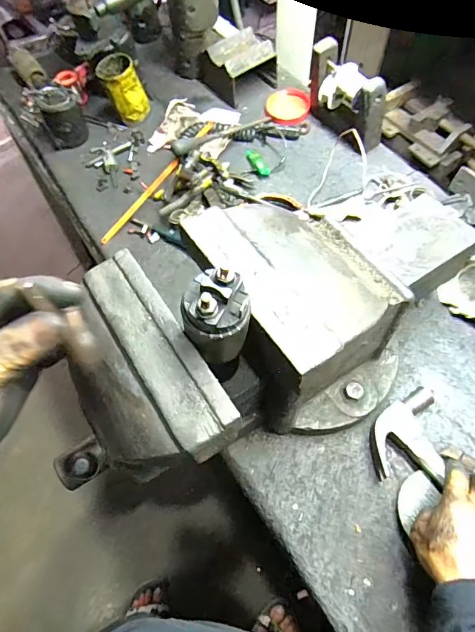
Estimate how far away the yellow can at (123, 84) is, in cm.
88.7
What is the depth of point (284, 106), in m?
0.883
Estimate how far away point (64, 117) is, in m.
0.839
